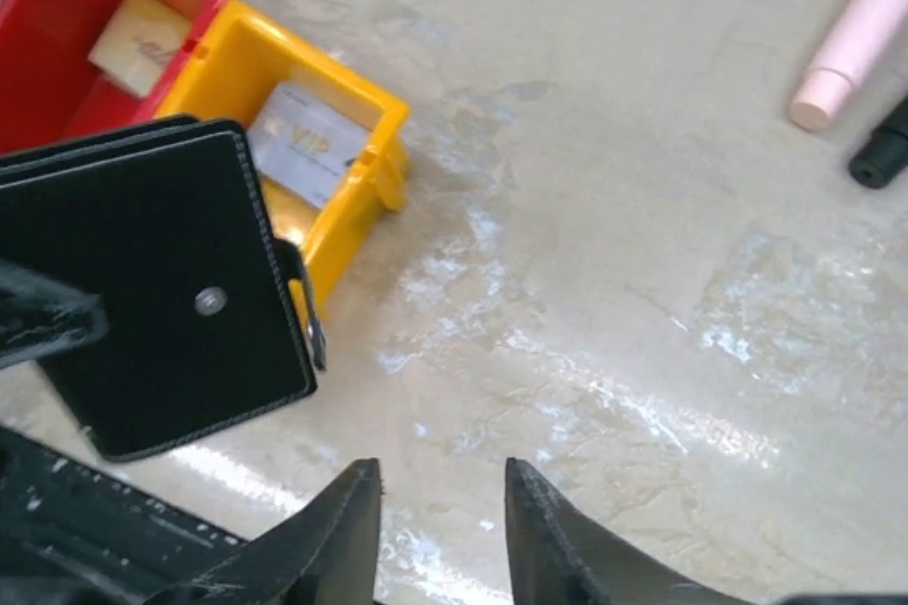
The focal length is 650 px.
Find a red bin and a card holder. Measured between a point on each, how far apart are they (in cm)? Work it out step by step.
Red bin: at (24, 88), depth: about 39.3 cm
Card holder: at (144, 216), depth: about 18.2 cm
Offset in the image plane: about 22.1 cm
Depth offset = 39.3 - 18.2 = 21.1 cm
Straight-line distance = sqrt(offset in the image plane^2 + depth offset^2) = sqrt(22.1^2 + 21.1^2) = 30.6 cm
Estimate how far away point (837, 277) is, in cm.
37.5
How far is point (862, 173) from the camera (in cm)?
36.4
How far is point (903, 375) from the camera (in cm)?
36.8
